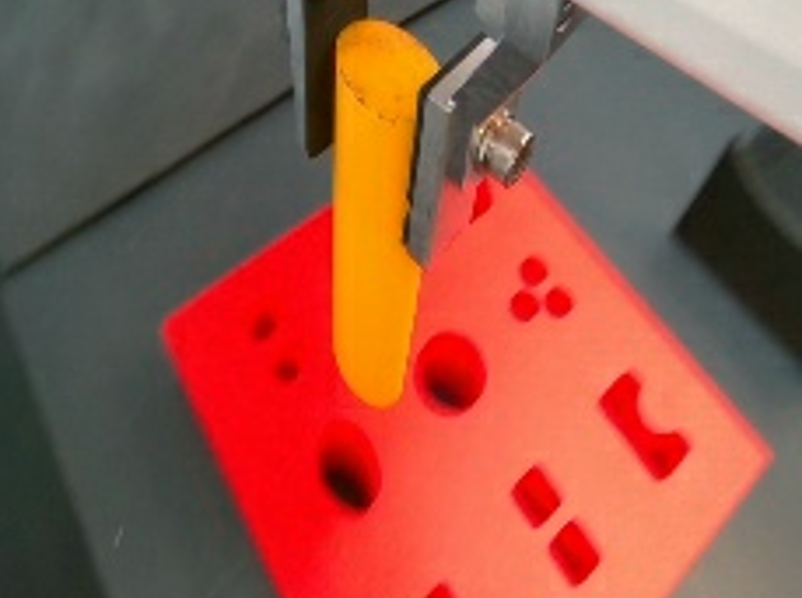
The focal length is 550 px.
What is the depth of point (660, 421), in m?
0.282
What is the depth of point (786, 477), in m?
0.323
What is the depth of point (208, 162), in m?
0.415
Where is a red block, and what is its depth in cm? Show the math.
Location: (481, 550)
Endpoints: (277, 583), (658, 321)
Size in the image = √((658 − 277)² + (583 − 321)²) = 462 px
Real size ≈ 23.2 cm
Depth = focal length × real size ÷ size in the image = 550 × 23.2 ÷ 462 = 27.6 cm
